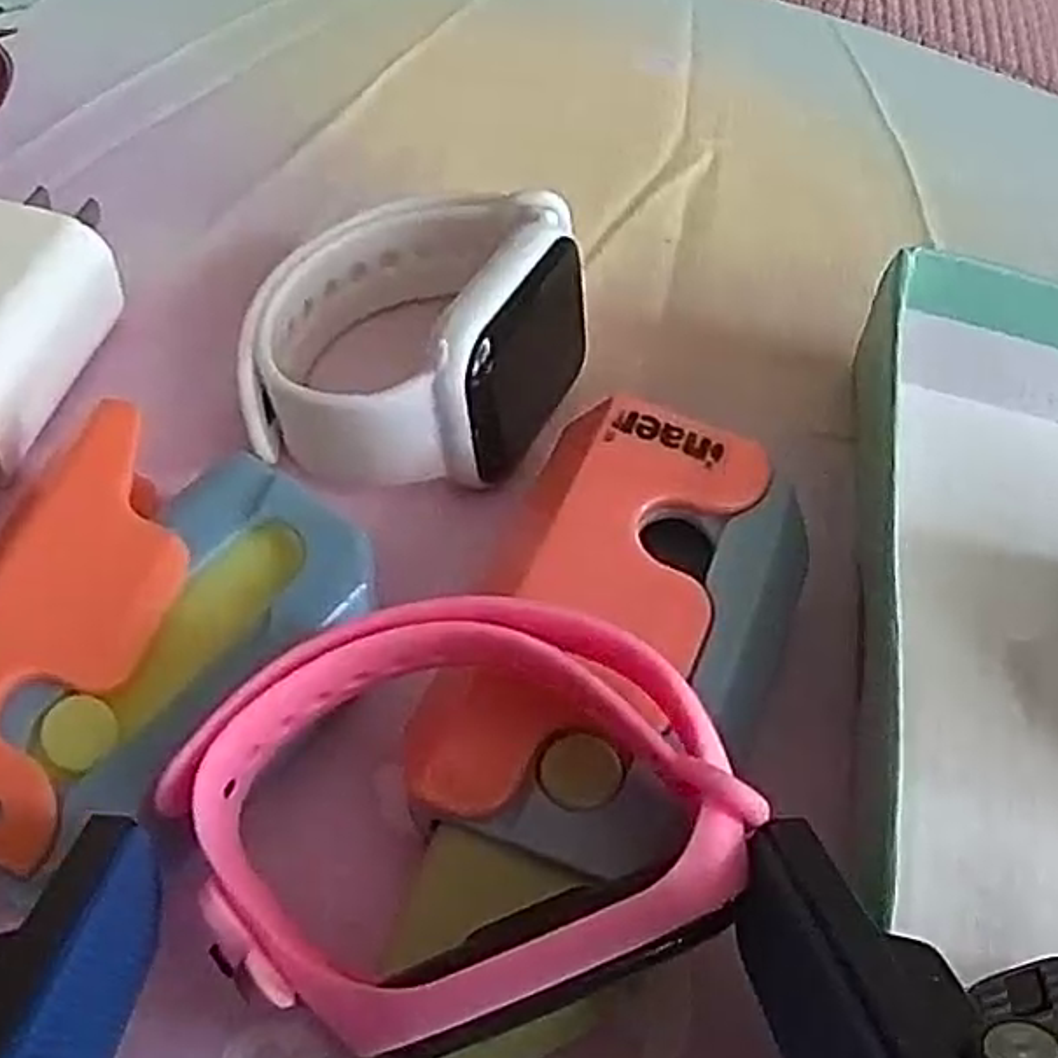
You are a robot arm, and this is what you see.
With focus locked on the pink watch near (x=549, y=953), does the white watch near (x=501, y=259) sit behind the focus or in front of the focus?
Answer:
behind the focus
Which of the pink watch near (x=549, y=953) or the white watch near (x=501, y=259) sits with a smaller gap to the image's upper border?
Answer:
the white watch
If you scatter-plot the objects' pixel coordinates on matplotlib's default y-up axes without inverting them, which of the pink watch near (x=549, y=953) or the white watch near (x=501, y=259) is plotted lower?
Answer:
the white watch
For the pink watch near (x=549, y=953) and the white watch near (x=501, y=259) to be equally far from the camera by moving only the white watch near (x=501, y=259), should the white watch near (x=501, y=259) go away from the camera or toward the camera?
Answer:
toward the camera
